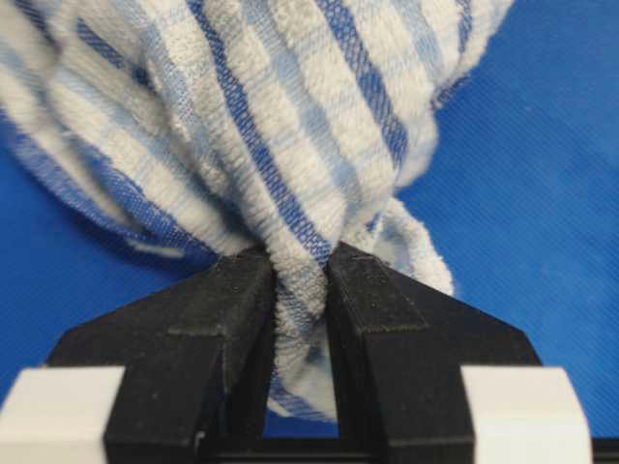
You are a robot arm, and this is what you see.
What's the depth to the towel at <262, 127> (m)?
0.117 meters
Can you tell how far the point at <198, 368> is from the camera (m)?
0.079 meters
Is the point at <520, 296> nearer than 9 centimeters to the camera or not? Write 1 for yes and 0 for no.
0
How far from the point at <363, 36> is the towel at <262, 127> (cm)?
2.5 centimeters
